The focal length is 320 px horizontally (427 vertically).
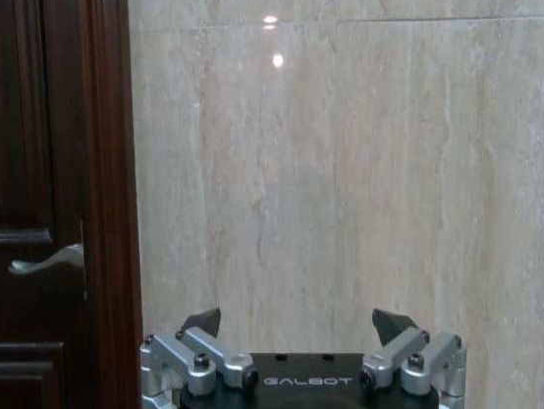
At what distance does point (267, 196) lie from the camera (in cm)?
38.6

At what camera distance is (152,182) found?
39.5 centimetres

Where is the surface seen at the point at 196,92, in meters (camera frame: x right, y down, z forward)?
(-0.089, -0.100, 0.385)

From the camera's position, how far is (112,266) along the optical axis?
38.3 centimetres

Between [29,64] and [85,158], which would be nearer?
[85,158]

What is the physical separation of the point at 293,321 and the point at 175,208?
178 millimetres

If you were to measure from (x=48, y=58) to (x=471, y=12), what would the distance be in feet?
1.898

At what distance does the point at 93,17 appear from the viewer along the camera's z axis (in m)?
0.369

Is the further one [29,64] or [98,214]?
[29,64]

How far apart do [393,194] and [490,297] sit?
0.498 feet

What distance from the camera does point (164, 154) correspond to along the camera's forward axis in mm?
392

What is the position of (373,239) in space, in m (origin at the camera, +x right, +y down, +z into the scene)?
(0.122, 0.031, 0.380)

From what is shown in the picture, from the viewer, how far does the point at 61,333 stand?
20.37 inches

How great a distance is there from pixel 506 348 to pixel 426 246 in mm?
138

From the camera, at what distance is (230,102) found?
38.2 centimetres

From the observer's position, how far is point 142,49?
38.7cm

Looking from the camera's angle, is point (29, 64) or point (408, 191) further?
point (29, 64)

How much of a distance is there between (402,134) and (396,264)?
11.7 cm

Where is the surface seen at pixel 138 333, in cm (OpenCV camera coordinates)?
(-16.2, 11.8, 39.3)

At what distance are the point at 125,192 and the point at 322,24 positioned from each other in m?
0.270

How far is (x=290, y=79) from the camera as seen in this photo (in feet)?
1.231
